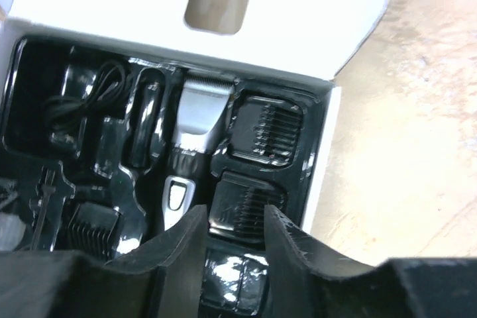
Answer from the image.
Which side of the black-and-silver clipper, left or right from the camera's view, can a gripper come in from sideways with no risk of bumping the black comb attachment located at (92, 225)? Right.
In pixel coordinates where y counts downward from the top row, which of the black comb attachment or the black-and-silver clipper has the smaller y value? The black-and-silver clipper.
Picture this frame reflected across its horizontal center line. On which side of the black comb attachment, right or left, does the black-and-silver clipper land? Right.
